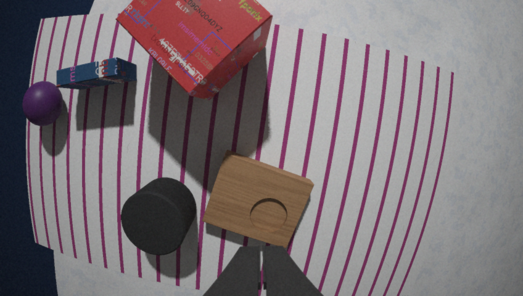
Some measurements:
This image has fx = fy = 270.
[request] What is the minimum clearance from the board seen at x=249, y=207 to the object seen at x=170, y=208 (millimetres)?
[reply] around 7 millimeters
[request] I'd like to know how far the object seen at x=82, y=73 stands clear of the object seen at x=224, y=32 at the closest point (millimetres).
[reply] around 20 millimeters
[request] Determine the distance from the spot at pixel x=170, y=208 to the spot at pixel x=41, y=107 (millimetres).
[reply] around 127 millimeters
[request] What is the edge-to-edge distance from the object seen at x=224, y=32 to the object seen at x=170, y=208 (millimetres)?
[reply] around 64 millimeters
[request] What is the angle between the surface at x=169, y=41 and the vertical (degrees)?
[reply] around 90°
